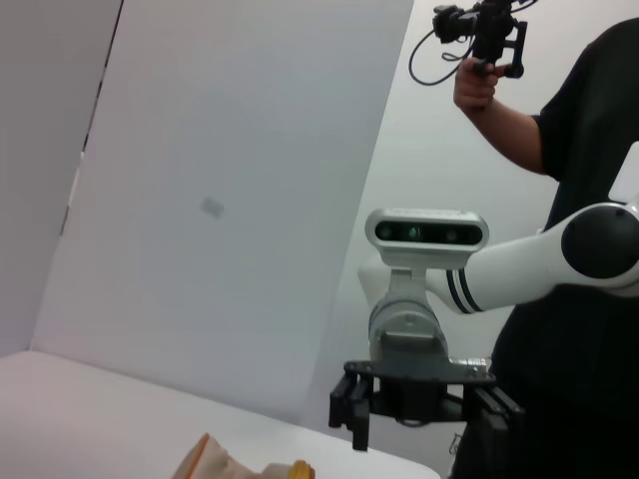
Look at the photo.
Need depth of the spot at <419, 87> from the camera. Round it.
1.50 meters
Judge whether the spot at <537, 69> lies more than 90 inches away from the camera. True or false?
false
